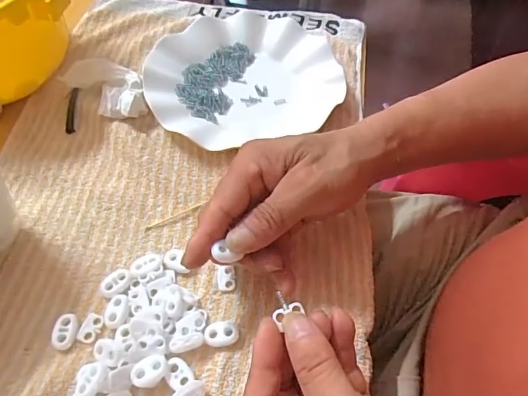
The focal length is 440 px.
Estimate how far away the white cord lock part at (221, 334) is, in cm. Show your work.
Opposite edges: (203, 334), (238, 334)
True span ≈ 2.3 cm
Apparent span = 238 - 203 = 35 px
Depth = focal length * true span / apparent span = 440 * 2.3 / 35 = 28.9 cm
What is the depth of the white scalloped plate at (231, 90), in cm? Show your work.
Opposite edges: (142, 81), (346, 81)
True span ≈ 20.4 cm
Apparent span = 346 - 142 = 204 px
Depth = focal length * true span / apparent span = 440 * 20.4 / 204 = 44.0 cm
